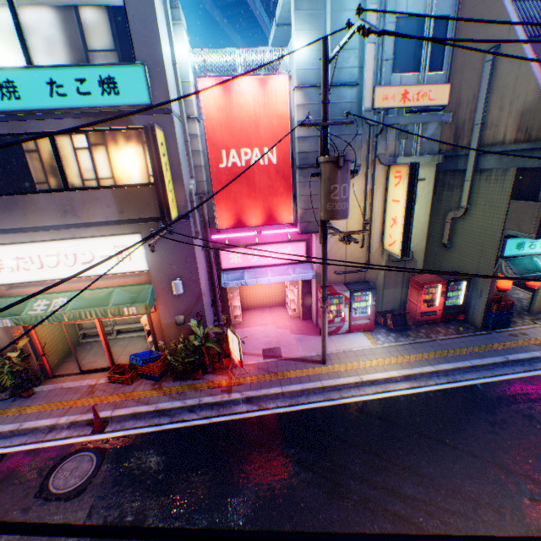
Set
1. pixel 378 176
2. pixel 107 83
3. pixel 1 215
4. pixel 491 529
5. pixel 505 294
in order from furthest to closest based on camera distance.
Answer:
pixel 505 294 > pixel 378 176 > pixel 1 215 > pixel 107 83 > pixel 491 529

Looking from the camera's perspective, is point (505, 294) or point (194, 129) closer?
point (194, 129)

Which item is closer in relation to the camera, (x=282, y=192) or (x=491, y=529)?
(x=491, y=529)

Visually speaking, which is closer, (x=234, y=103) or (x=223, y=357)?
(x=234, y=103)

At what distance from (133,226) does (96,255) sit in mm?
1652

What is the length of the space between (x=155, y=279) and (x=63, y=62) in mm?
6602

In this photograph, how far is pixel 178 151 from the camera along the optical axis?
805 centimetres

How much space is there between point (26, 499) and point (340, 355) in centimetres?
985

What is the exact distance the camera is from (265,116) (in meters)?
9.41

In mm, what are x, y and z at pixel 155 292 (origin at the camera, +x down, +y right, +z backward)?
(746, -3996, -9367)

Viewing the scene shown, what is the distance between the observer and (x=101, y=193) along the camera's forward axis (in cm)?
819

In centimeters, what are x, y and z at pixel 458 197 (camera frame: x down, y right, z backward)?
(-327, 842, -1211)

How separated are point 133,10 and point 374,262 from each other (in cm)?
1145

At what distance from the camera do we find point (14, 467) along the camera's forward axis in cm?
741

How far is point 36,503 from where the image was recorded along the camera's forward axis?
652cm

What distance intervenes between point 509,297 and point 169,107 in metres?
17.8

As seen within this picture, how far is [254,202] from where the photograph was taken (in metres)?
10.3

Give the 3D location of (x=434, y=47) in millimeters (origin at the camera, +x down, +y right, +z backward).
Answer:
(-7893, 5826, -9586)

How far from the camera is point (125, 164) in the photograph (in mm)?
8547

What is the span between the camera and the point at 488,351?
33.8 ft

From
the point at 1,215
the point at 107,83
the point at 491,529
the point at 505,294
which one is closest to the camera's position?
the point at 491,529

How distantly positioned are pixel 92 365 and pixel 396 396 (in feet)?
38.0

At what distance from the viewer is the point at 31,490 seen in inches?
268
